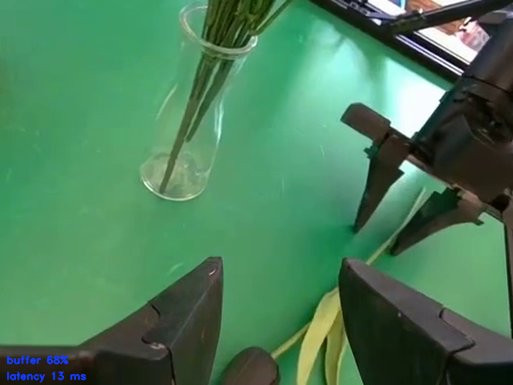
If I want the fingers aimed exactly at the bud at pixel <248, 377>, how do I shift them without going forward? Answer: left: 0.3 cm, then down: 12.6 cm
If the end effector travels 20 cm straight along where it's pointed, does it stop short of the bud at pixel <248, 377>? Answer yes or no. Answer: no
